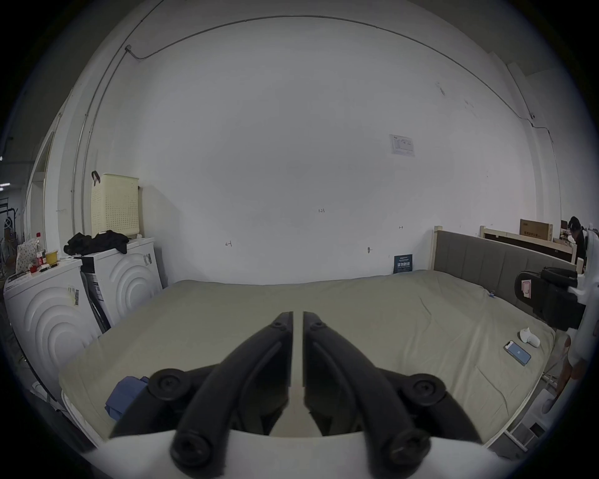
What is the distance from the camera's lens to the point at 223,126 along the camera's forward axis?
1.02m

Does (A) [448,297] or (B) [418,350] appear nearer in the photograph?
(B) [418,350]

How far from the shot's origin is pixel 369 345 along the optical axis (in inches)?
20.05

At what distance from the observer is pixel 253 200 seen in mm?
1122

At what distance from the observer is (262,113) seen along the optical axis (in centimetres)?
102.1

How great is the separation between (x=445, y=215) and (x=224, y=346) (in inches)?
69.13

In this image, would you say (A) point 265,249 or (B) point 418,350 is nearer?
(B) point 418,350

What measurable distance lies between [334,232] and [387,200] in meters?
0.45

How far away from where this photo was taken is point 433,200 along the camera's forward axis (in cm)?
115.7

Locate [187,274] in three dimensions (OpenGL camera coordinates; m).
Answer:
(-0.873, -0.265, -1.187)

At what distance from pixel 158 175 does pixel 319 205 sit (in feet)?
4.26

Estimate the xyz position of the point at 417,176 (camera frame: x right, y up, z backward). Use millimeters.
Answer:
(916, 494, -1126)

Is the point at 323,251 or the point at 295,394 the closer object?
the point at 295,394

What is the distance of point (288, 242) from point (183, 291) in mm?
768

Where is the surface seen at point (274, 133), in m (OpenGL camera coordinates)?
(-0.174, 0.726, -1.052)

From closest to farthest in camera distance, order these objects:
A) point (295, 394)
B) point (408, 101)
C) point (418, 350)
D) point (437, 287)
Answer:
point (295, 394) → point (418, 350) → point (437, 287) → point (408, 101)

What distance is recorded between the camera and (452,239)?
0.94 metres

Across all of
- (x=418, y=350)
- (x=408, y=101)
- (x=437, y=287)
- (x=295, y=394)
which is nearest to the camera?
(x=295, y=394)

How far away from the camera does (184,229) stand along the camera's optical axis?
1.14 meters

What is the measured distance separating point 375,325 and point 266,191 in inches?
38.49

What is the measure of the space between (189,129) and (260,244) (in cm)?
106.6

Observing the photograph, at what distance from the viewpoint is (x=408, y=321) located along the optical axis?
599mm

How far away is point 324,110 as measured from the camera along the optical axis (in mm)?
1030
